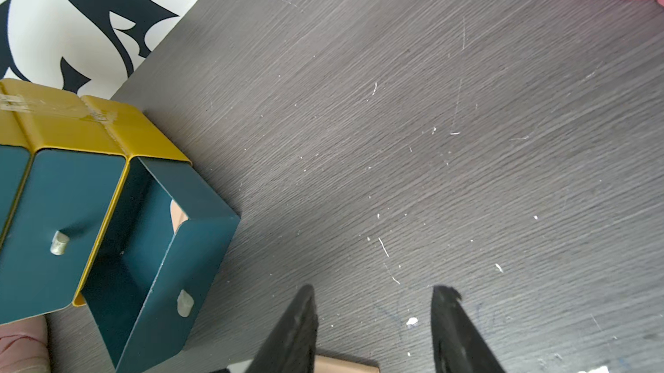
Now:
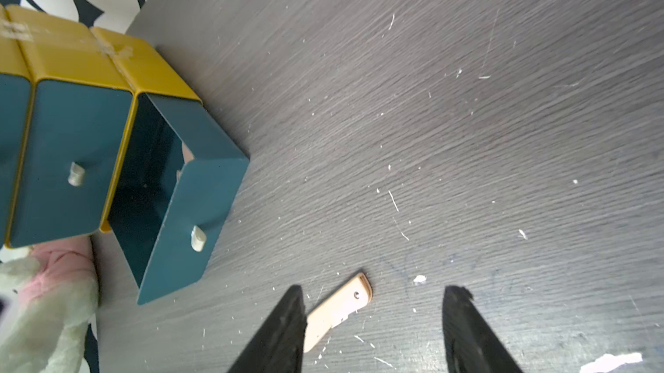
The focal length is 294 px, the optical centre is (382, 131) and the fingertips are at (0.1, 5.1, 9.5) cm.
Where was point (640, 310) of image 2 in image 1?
[600, 325]
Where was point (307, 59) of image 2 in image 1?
[299, 121]
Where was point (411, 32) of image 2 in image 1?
[391, 97]
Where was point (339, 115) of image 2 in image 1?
[330, 170]
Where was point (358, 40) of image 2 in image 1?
[345, 104]
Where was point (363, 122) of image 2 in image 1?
[353, 175]
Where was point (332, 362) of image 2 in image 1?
out of view
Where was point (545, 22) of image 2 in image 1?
[498, 89]
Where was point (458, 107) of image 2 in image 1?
[436, 159]
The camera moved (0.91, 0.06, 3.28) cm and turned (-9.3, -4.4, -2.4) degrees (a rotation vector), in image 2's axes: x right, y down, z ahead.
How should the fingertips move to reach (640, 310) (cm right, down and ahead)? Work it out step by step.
In image 1: (600, 325)
Lens distortion: small, but non-square pixels can throw off triangulation
Estimated depth ≈ 15.4 cm
Right of the camera ≈ 13.6 cm
Down from the camera ≈ 8.8 cm
From the fingertips = (right, down, depth) − fingertips = (13.6, 8.8, 15.4) − (0.1, 5.1, 9.5) = (13.5, 3.7, 5.9) cm
If I closed now, would that point be between the fingertips? no
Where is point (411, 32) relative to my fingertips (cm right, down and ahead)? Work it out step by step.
In image 1: (391, 97)
Lens distortion: small, but non-square pixels can throw off triangulation
Estimated depth ≈ 23.6 cm
Right of the camera ≈ 2.3 cm
Down from the camera ≈ -7.4 cm
From the fingertips = (right, down, depth) − fingertips = (2.3, -7.4, 23.6) − (0.1, 5.1, 9.5) = (2.2, -12.5, 14.1) cm
If I closed now, would that point be between the fingertips? no
